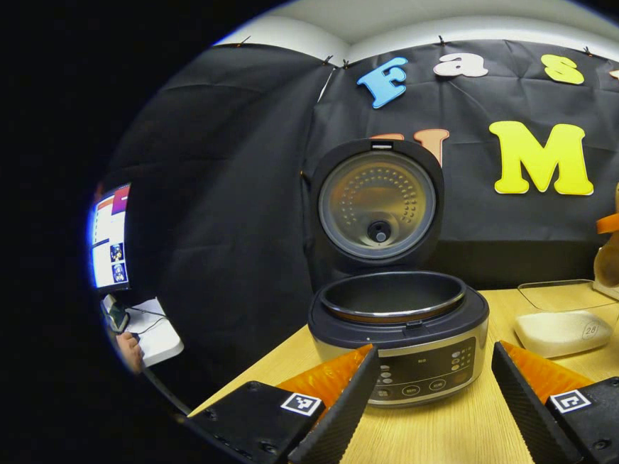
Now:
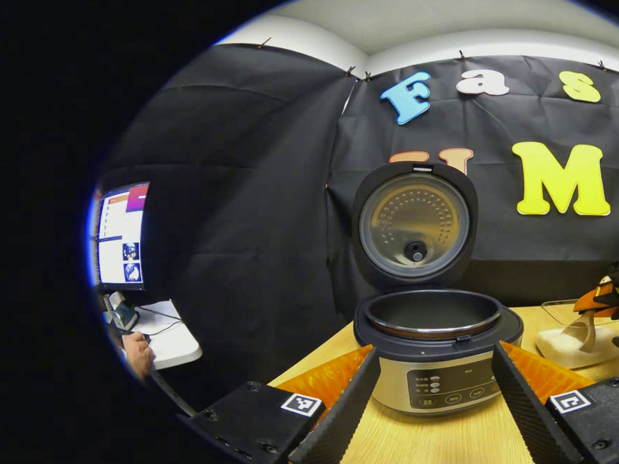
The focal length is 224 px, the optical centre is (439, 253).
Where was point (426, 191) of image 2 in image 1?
[387, 169]
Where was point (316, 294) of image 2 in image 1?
[295, 282]
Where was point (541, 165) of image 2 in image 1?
[519, 144]
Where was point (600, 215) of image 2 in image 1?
[583, 194]
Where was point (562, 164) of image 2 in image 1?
[542, 143]
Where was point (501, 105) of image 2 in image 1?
[479, 86]
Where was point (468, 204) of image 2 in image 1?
[433, 181]
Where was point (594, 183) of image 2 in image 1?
[576, 162]
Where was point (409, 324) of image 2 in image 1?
[366, 308]
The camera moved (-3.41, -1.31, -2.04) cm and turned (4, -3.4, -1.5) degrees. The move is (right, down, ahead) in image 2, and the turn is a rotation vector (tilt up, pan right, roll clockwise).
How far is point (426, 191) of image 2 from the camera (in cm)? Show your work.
Same point in image 1: (387, 169)
Lens distortion: too large to triangulate
Depth ~ 34.2 cm
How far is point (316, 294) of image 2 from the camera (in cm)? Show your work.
Same point in image 1: (295, 282)
Lens distortion: too large to triangulate
Depth ~ 73.7 cm
